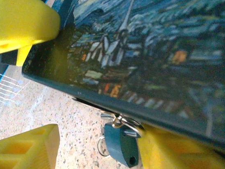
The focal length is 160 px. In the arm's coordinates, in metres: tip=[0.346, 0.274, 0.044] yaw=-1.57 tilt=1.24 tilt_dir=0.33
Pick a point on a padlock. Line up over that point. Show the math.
Padlock: pixel (121, 148)
Going straight down, the gripper lands at: (110, 135)
Gap right in the picture ≈ 0.004 m
Gap up in the picture ≈ -0.008 m
Picture right, in the arm's axes = (cos(yaw), sin(yaw)) = (cos(-1.57), sin(-1.57)) = (0.001, -1.000)
Picture up, in the arm's axes = (-sin(yaw), cos(yaw)) = (1.000, 0.001)
Move = gap right × picture right + gap up × picture up = 0.004 × (0.001, -1.000) + (-0.008) × (1.000, 0.001) = (-0.008, -0.004) m
New position = tip + move = (0.346, 0.274) + (-0.008, -0.004) = (0.338, 0.270) m
Length of the move = √((-0.008)² + (-0.004)²) = 0.009 m
Lined up to begin with (within 0.02 m)? 0.009 < 0.02, so yes
